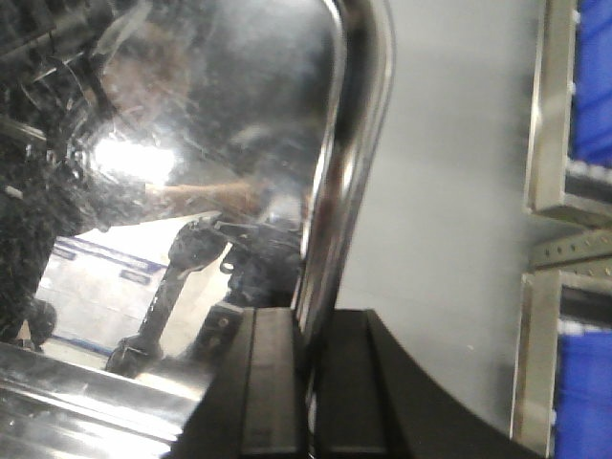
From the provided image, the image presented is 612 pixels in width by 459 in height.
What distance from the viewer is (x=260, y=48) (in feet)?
0.553

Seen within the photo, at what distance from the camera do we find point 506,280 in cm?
102.2

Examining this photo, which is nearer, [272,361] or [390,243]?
[272,361]

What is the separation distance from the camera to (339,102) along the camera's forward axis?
161 mm

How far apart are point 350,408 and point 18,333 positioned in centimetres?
15.2

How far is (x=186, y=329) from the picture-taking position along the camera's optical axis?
16.9 centimetres

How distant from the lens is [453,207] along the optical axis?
1079 millimetres

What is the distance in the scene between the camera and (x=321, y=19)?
16.2 cm

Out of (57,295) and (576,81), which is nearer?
(57,295)

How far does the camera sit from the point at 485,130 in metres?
1.046

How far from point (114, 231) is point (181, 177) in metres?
0.032

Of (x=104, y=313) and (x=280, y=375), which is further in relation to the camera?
(x=104, y=313)

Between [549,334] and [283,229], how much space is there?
94.9cm

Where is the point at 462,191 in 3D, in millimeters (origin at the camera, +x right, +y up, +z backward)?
(354, 51, -1072)

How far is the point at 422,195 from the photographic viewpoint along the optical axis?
1.093 m

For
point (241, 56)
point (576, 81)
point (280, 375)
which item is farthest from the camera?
point (576, 81)

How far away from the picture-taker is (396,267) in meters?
1.085

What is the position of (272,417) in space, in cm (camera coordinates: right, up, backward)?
(-0.6, -3.5, -8.1)

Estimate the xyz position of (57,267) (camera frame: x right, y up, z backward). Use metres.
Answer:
(-0.092, -0.020, -0.177)

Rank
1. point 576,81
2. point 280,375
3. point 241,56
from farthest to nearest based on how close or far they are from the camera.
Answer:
1. point 576,81
2. point 241,56
3. point 280,375

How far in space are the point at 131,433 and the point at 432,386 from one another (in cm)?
14.4

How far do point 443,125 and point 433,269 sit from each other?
0.326 meters

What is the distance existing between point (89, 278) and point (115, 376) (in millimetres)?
37
